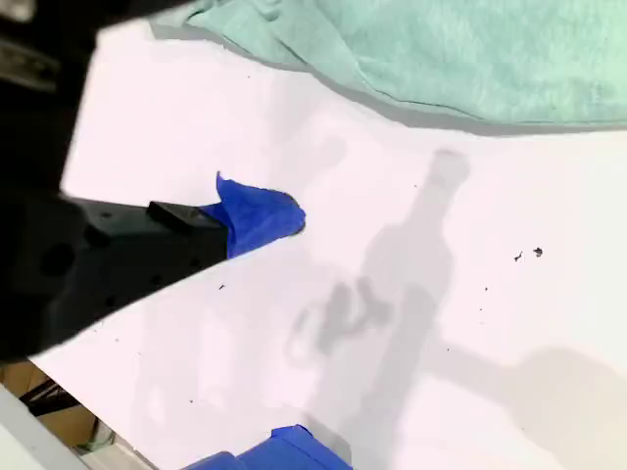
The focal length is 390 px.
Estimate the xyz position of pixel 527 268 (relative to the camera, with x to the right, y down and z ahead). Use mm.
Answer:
(86, 12, 157)

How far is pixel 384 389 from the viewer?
19.3 cm

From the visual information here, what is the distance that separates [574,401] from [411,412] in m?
0.069

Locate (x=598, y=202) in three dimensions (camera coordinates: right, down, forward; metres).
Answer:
(0.106, -0.014, 0.144)

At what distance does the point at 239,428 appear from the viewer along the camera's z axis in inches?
9.54

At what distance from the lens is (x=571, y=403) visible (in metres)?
0.149

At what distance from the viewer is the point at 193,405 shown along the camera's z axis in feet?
0.869

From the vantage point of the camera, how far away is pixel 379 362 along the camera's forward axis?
0.638 feet

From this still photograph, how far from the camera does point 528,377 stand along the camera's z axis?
0.514ft

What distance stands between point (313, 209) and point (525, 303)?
0.363ft

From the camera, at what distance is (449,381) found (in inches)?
6.92

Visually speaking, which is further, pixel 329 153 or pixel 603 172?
pixel 329 153

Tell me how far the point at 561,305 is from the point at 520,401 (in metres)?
0.043

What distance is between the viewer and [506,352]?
162 mm
